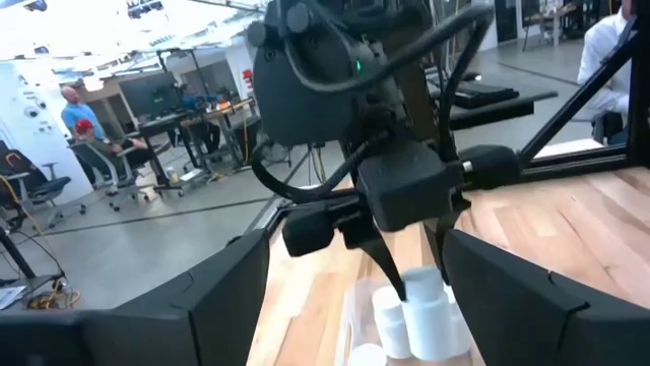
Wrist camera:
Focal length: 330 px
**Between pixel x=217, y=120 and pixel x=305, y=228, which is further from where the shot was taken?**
Pixel x=217, y=120.

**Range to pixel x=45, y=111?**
435.2 cm.

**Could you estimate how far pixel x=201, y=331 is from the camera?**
6.1 cm.

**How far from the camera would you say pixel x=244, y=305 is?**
8.2 cm.

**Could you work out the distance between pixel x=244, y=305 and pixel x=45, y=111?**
578.4 cm.

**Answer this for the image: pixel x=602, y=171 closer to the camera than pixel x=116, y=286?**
Yes.

